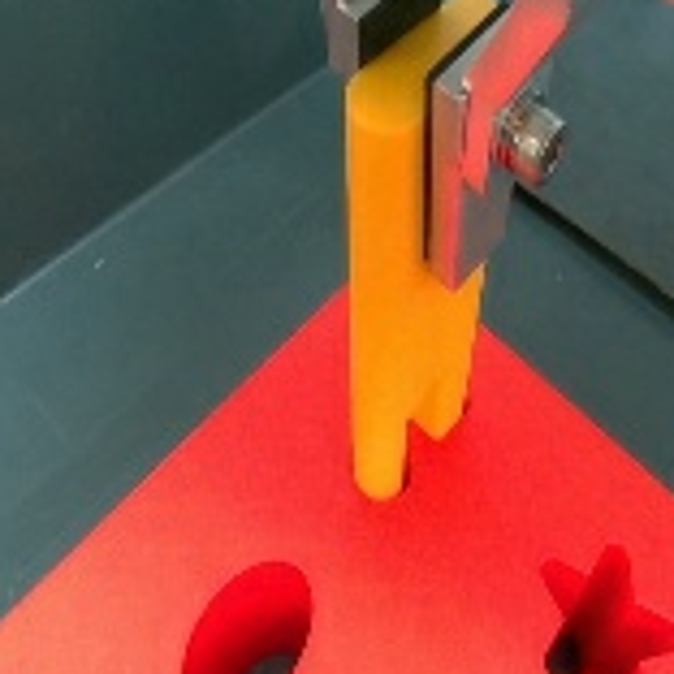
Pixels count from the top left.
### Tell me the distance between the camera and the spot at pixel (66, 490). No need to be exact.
10 in

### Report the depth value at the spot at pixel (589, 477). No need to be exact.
8 in

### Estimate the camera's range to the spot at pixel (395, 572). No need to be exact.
7 in

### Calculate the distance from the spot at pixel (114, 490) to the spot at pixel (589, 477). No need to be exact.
7 in

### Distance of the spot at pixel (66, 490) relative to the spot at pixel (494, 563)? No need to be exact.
6 in

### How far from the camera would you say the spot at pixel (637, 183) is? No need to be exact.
12 in

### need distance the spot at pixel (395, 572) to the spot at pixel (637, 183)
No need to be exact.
8 in

